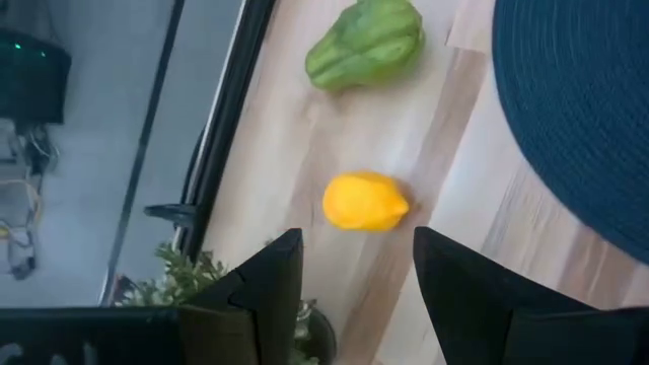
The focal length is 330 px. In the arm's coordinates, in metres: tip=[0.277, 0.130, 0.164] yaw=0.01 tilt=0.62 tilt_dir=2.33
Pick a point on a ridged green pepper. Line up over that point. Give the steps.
Ridged green pepper: at (366, 43)
Going straight down, the gripper lands at: (436, 226)
Gap right in the image ≈ -0.036 m
Gap up in the image ≈ 0.136 m
Image right, in the arm's axes = (cos(yaw), sin(yaw)) = (cos(0.01), sin(0.01)) = (1.000, 0.010)
Image up, in the arm's axes = (-sin(yaw), cos(yaw)) = (-0.010, 1.000)
Move = gap right × image right + gap up × image up = -0.036 × (1.000, 0.010) + 0.136 × (-0.010, 1.000) = (-0.037, 0.136) m
Goal = tip + move = (0.277, 0.130) + (-0.037, 0.136) = (0.240, 0.266) m
Length of the move = √((-0.037)² + 0.136²) = 0.141 m
Lined up to begin with (within 0.02 m)? 0.141 ≥ 0.02, so no
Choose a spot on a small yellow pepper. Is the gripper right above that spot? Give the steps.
Small yellow pepper: at (366, 203)
Going straight down, the gripper lands at: (436, 226)
Gap right in the image ≈ -0.045 m
Gap up in the image ≈ 0.018 m
Image right, in the arm's axes = (cos(yaw), sin(yaw)) = (cos(0.01), sin(0.01)) = (1.000, 0.010)
Image up, in the arm's axes = (-sin(yaw), cos(yaw)) = (-0.010, 1.000)
Move = gap right × image right + gap up × image up = -0.045 × (1.000, 0.010) + 0.018 × (-0.010, 1.000) = (-0.045, 0.018) m
Goal = tip + move = (0.277, 0.130) + (-0.045, 0.018) = (0.232, 0.148) m
Length of the move = √((-0.045)² + 0.018²) = 0.048 m
Lined up (within 0.02 m)? 0.048 ≥ 0.02, so no
